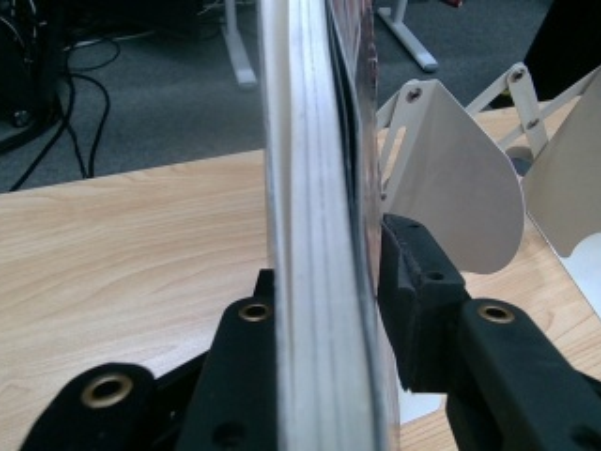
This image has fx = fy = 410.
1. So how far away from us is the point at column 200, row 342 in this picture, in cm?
approximately 28.9 centimetres
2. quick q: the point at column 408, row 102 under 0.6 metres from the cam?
yes
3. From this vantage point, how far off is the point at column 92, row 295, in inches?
approximately 12.1 inches
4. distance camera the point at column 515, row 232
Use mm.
approximately 200 millimetres
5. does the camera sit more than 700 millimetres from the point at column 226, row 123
yes
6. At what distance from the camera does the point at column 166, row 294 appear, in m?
approximately 0.310 metres
